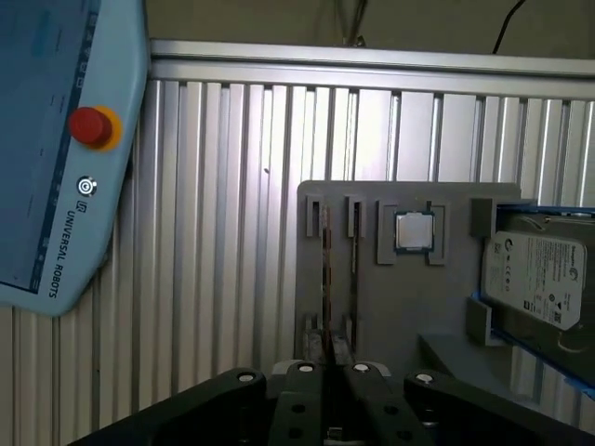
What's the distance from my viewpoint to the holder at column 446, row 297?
340 mm.
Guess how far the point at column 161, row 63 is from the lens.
337 mm.
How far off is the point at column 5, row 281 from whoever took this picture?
320 mm.
